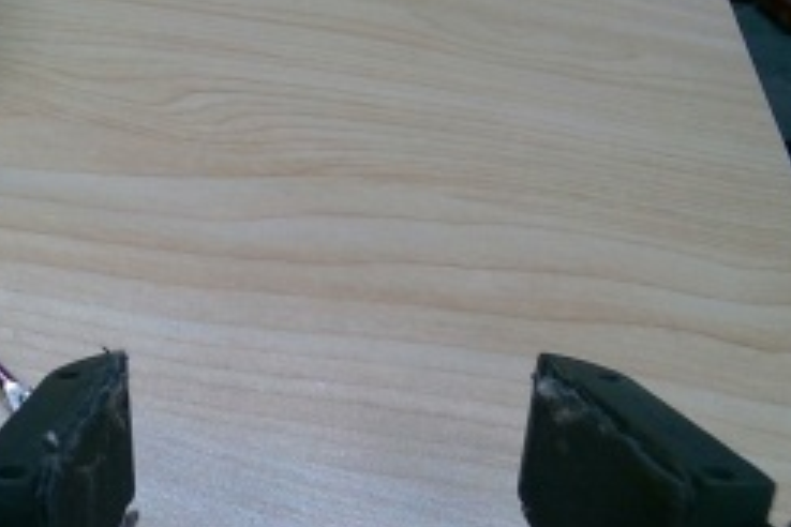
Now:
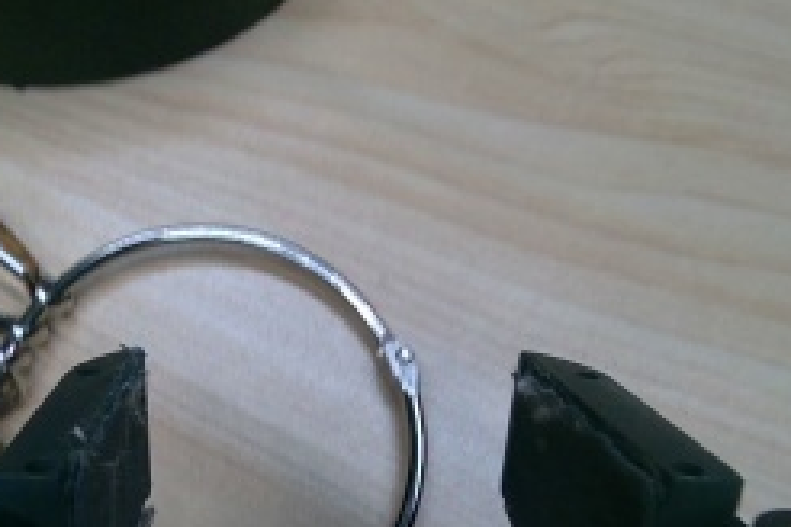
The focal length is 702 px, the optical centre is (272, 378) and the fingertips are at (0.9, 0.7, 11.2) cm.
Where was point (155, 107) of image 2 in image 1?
out of view
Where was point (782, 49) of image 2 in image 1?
[374, 96]
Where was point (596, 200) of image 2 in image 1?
[226, 232]
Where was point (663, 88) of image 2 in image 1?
[278, 135]
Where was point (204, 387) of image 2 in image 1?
out of view
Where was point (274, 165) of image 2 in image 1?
out of view
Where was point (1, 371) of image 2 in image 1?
out of view
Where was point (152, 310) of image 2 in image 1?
out of view
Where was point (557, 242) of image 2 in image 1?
[192, 272]
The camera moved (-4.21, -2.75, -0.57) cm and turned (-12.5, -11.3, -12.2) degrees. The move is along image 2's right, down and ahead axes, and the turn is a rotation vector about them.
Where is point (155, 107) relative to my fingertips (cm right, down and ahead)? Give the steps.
Same point in image 1: out of view, so can't triangulate
Depth by eye ~ 17.0 cm
Right of the camera = (x - centre x) * depth / focal length = (155 - 272) * 17.0 / 702 = -2.8 cm
Down from the camera = (y - centre y) * depth / focal length = (107 - 378) * 17.0 / 702 = -6.6 cm
Offset = (right, down, depth) - fingertips = (-2.8, -6.6, 17.0) - (0.9, 0.7, 11.2) = (-3.7, -7.3, 5.8) cm
Between the fingers? no
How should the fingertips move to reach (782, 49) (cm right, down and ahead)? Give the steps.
Same point in image 1: (374, 96)
Lens distortion: small
With the camera's turn undone = (374, 96) rotated by (12.5, 11.3, 12.2) degrees = (632, -76)
Shift in x = 632 - 782 = -150 px
Pixels from centre = 632 - 272 = 360 px
Depth = (focal length * move right - pixels from centre * move ahead) / shift = (702 * (-4.21) - 360 * (-0.57)) / (-150) = (-2955.42 - (-205.2)) / (-150) = -2750.22 / (-150) = 18.3 cm
Right of the camera ~ 13.5 cm
Down from the camera ~ -8.7 cm
Offset = (right, down, depth) - fingertips = (13.5, -8.7, 18.3) - (0.9, 0.7, 11.2) = (12.6, -9.4, 7.1) cm
Between the fingers? no
